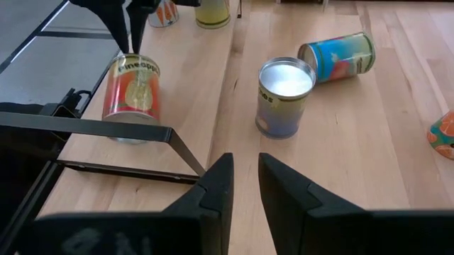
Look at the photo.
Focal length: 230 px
After swapping the positions of the blue-labelled can at 286,74 and the orange-labelled can at 131,99 in an editor, which side of the orange-labelled can at 131,99 is the blue-labelled can at 286,74 on, right or left?
left
Leave the leftmost of the two items and take the other. Which one gets taken, the blue-labelled can at 286,74 or the orange-labelled can at 131,99?
the blue-labelled can
